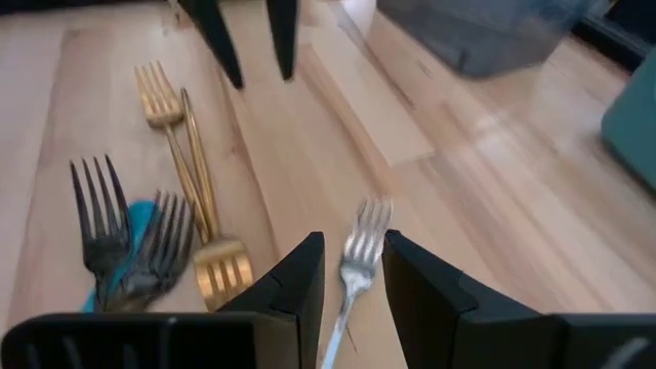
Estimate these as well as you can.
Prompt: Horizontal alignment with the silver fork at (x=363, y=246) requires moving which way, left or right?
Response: right

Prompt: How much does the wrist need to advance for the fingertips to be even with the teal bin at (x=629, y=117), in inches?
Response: 6 inches

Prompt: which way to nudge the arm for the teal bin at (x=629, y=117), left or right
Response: right

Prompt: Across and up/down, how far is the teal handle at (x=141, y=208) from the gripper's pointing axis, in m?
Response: 0.12 meters left, 0.03 meters down

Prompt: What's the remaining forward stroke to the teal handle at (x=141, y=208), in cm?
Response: 9 centimeters

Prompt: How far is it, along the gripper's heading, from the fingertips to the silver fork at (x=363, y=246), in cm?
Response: 8 centimeters

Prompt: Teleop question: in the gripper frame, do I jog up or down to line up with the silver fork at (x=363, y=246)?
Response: down

